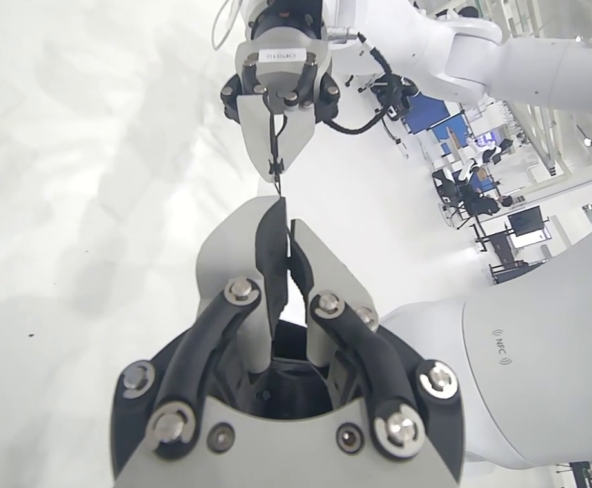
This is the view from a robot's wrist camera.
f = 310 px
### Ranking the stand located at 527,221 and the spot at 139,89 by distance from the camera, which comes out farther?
stand located at 527,221

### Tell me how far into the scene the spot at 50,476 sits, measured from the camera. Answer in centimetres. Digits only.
16.2

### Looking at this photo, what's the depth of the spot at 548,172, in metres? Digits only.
5.282

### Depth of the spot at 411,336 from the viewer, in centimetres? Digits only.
41.8

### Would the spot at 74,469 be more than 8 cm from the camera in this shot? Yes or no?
Yes.

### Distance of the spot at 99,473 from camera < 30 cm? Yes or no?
Yes.

